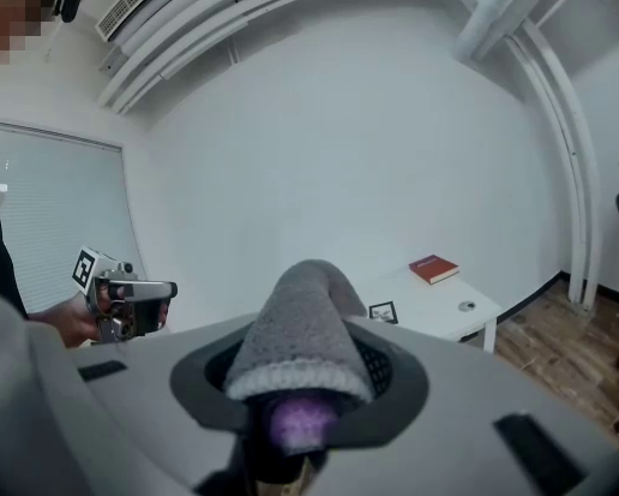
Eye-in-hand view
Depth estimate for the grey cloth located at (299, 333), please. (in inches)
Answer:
2.4
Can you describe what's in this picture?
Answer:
A gripper holds a fuzzy grey fabric item in a white room, with a red book on a white table behind it and a person's hand holding a device on the left.
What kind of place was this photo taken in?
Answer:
It is an indoor room with plain white walls and a wood-look floor.
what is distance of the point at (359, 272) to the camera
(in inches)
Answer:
43.7
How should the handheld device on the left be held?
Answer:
Firmly, by its grip
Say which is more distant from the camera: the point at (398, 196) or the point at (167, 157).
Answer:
point at (167, 157)
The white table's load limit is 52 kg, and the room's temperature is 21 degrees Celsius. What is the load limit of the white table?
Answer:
The white table's load limit is 52 kg.
